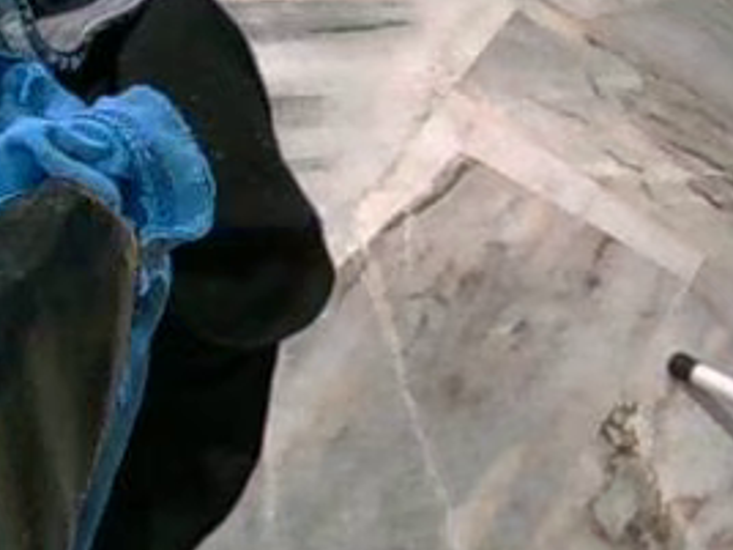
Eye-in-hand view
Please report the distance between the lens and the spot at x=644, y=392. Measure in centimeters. 109.6
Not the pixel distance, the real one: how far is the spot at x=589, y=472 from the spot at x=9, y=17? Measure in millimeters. 834
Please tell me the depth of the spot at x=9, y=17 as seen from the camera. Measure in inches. 11.0
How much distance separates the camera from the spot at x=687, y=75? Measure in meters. 1.465
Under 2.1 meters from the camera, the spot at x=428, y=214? yes
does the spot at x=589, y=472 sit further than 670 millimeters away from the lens yes
